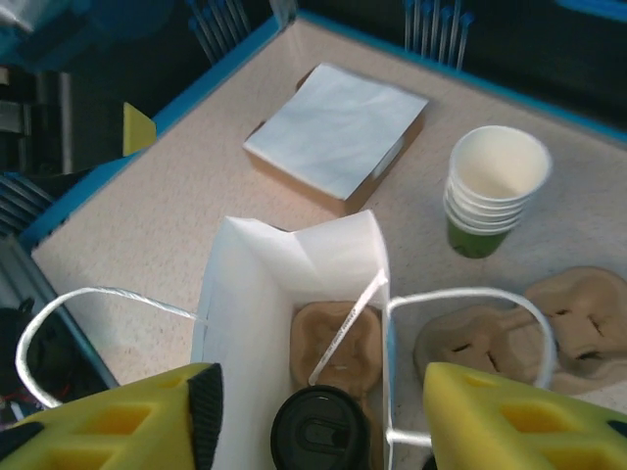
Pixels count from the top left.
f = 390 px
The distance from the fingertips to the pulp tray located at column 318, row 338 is 0.396m.
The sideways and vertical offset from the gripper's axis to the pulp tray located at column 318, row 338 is 0.002m to the right and 0.251m down.
